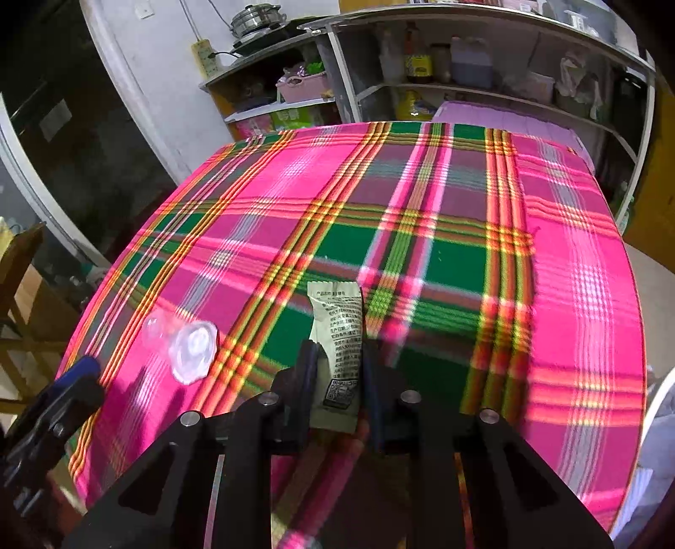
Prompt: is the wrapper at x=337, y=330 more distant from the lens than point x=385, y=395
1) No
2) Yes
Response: 2

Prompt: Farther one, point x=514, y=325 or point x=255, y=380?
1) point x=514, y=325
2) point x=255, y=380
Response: 2

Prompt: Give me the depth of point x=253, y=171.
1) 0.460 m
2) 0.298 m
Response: 2

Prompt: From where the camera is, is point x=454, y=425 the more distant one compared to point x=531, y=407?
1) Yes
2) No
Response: 2

